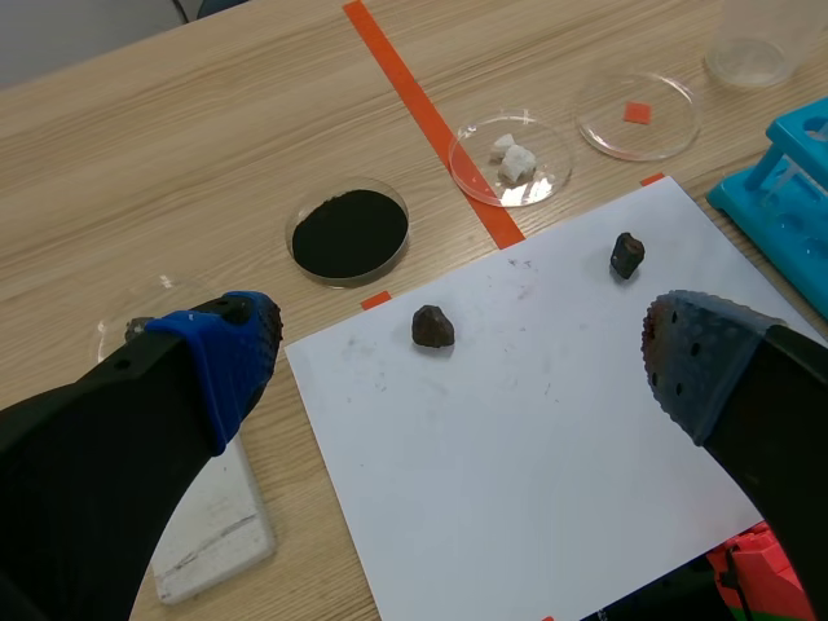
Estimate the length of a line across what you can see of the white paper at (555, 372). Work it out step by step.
Physical size ~ 21.0 cm
Edges: (502, 252), (649, 581)
Size in pixels = sqrt((649 - 502)**2 + (581 - 252)**2) = 360 px
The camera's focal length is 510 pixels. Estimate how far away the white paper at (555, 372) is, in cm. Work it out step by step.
Depth = focal length * physical size / size in pixels = 510 * 21.0 / 360 = 29.8 cm
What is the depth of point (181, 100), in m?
0.455
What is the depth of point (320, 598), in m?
0.264
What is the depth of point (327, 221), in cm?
37.1
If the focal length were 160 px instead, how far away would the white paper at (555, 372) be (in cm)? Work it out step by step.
Depth = focal length * physical size / size in pixels = 160 * 21.0 / 360 = 9.3 cm
